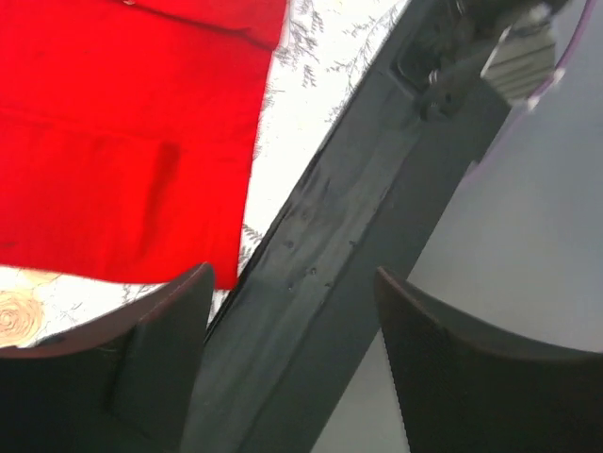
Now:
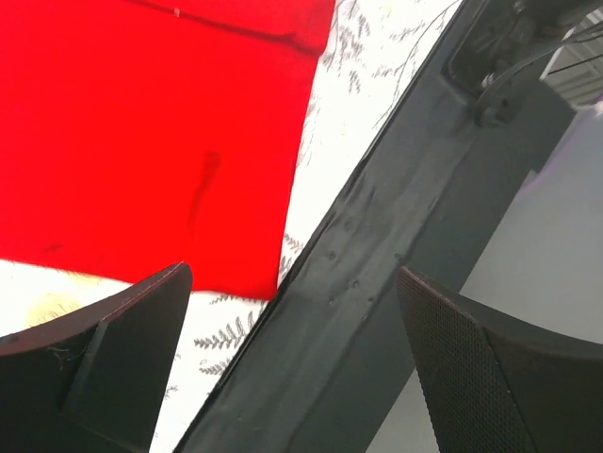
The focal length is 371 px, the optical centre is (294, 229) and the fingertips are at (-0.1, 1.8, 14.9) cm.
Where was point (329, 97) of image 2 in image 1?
[284, 91]
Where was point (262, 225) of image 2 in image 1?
[222, 216]
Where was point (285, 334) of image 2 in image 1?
[247, 320]
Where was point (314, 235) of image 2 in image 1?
[272, 225]
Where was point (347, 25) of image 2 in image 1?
[300, 20]
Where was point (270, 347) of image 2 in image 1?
[233, 333]
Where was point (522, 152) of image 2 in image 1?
[464, 144]
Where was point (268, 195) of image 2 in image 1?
[227, 187]
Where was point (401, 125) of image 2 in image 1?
[354, 119]
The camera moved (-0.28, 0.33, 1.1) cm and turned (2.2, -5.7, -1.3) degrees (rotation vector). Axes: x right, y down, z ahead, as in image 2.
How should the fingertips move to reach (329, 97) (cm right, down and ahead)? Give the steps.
In image 1: (284, 91)
Lens distortion: small
With the camera's turn undone = (284, 91) rotated by (-2.2, 5.7, 1.3) degrees = (324, 107)
Disparity in y = 107 - 97 = 10 px
Pixels from centre = 107 - 229 = -122 px
Depth = (focal length * move down - pixels from centre * move ahead) / disparity = (371 * 0.33 - (-122) * 1.1) / 10 = (122.43 - (-134.2)) / 10 = 256.63 / 10 = 25.7 cm
Right of the camera = (x - centre x) * depth / focal length = (329 - 294) * 25.7 / 371 = 2.4 cm
Down from the camera = (y - centre y) * depth / focal length = (97 - 229) * 25.7 / 371 = -9.1 cm
Offset = (right, down, depth) - fingertips = (2.4, -9.1, 25.7) - (-0.1, 1.8, 14.9) = (2.5, -10.9, 10.8) cm
Between the fingers? no
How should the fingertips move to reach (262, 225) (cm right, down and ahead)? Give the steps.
In image 1: (222, 216)
Lens distortion: small
With the camera's turn undone = (222, 216) rotated by (-2.2, 5.7, 1.3) degrees = (260, 229)
Disparity in y = 229 - 225 = 4 px, too small to triangulate
Depth: about 25.3 cm
Right of the camera = (x - centre x) * depth / focal length = (262 - 294) * 25.3 / 371 = -2.2 cm
Down from the camera = (y - centre y) * depth / focal length = (225 - 229) * 25.3 / 371 = -0.3 cm
Offset = (right, down, depth) - fingertips = (-2.2, -0.3, 25.3) - (-0.1, 1.8, 14.9) = (-2.1, -2.1, 10.4) cm
Between the fingers? no
